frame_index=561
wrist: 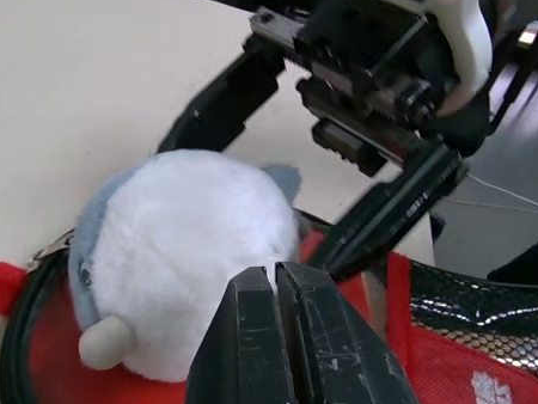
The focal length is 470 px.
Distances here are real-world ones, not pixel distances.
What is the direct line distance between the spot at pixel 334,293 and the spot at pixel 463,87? 12.5 cm
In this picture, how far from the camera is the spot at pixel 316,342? 6.8 cm
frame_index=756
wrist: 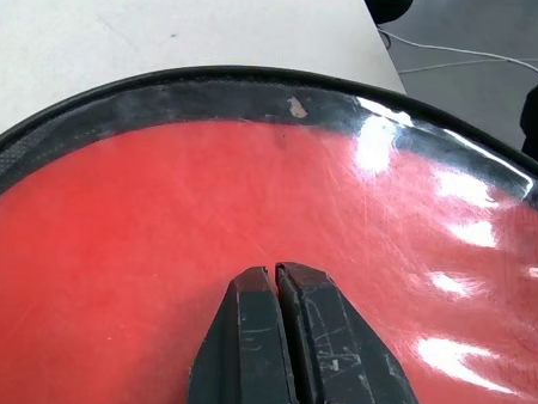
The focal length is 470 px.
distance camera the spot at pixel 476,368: 10.9 cm
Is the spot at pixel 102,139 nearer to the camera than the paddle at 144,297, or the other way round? The paddle at 144,297
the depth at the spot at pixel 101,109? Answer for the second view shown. 13.8 cm
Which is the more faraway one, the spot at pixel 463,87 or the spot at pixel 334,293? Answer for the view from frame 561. The spot at pixel 463,87
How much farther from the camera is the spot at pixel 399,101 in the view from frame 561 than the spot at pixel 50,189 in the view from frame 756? 3.6 cm
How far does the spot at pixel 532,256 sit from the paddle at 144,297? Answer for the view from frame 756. 10.2 cm
